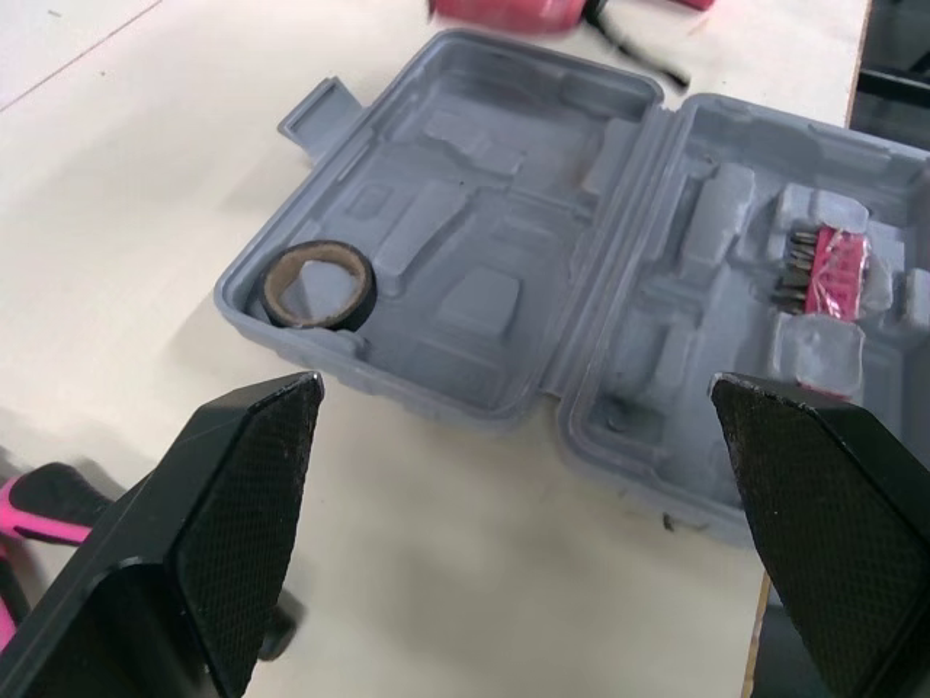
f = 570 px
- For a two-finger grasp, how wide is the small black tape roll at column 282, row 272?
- 45 millimetres
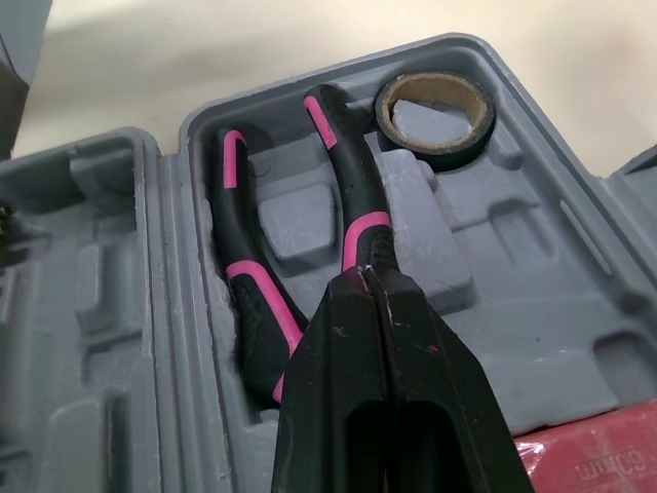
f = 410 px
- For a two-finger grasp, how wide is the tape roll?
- 42 millimetres
